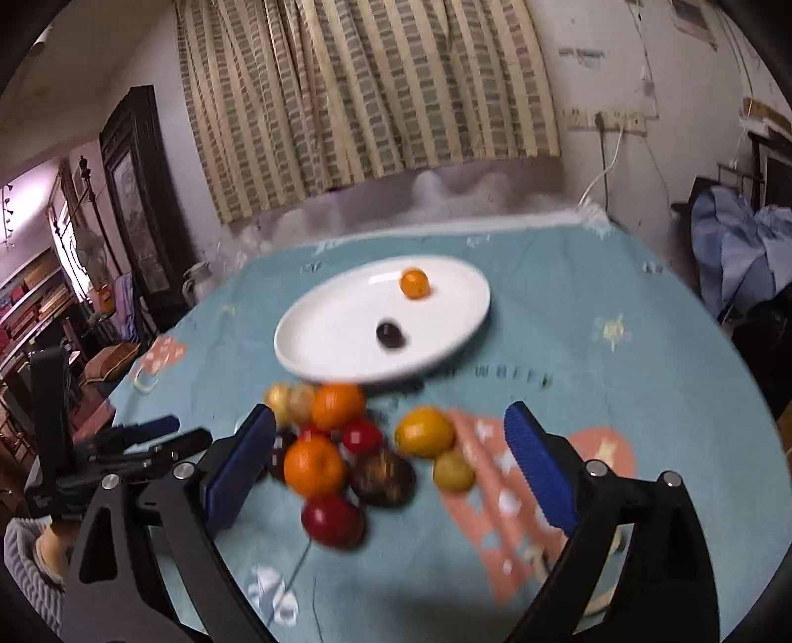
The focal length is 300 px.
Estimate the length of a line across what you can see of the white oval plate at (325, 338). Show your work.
Actual size ≈ 24.9 cm
Edges: (274, 345), (490, 298)
Apparent size = sqrt((490 - 274)^2 + (345 - 298)^2) = 221 px
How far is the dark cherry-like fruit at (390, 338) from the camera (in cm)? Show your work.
Actual size ≈ 3.1 cm
Edges: (382, 321), (396, 348)
Apparent size = sqrt((396 - 382)^2 + (348 - 321)^2) = 30 px
Depth = focal length * actual size / apparent size = 300 * 3.1 / 30 = 31.0 cm
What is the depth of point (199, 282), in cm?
98.6
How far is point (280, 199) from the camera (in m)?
1.16
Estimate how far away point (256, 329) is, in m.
0.45
